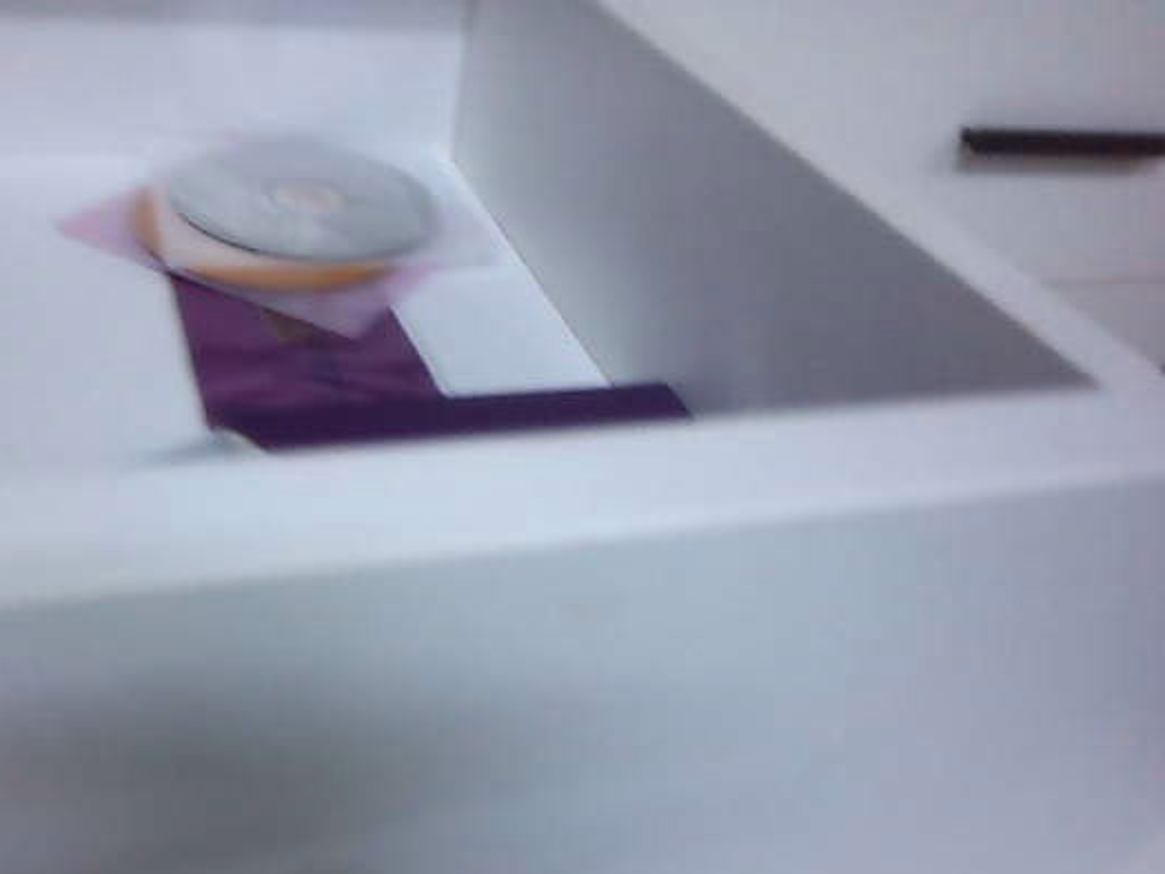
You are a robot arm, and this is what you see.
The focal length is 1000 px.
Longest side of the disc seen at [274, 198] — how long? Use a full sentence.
The physical length of the disc seen at [274, 198] comes to roughly 12.1 centimetres.
